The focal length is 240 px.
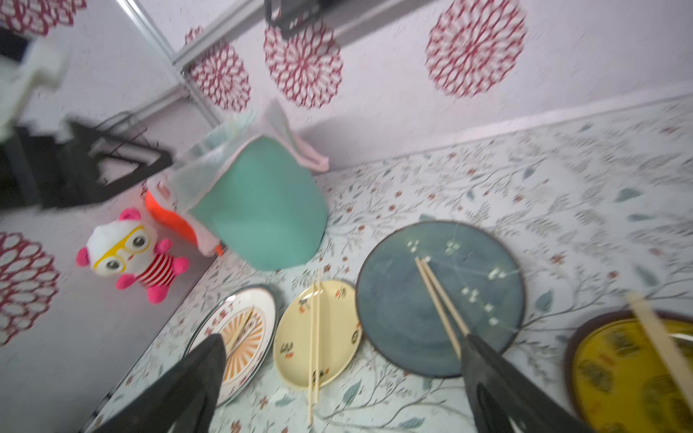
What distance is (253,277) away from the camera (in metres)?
0.555

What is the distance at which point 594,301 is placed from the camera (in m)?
0.270

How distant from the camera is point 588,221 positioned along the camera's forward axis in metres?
0.336

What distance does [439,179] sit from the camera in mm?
514

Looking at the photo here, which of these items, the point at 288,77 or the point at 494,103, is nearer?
the point at 494,103

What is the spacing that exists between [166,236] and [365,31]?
0.646 metres

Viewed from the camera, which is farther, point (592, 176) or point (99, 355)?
point (99, 355)

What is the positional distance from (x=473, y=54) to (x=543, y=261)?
392 mm

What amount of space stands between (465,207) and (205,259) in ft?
2.227

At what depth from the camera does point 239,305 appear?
1.606 feet

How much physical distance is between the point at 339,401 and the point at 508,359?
0.203m

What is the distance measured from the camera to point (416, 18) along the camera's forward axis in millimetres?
478

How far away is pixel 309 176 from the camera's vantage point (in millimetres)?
521

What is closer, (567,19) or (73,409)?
(567,19)

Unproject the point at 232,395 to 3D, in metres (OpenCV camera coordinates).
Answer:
(-0.158, 0.244, 0.346)

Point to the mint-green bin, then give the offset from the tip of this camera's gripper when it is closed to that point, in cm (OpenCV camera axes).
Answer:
(262, 209), offset (-13.7, -5.4, 31.2)

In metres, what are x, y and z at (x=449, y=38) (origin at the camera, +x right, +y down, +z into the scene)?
(0.212, -0.322, 0.481)

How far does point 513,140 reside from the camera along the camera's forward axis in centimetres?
51.0
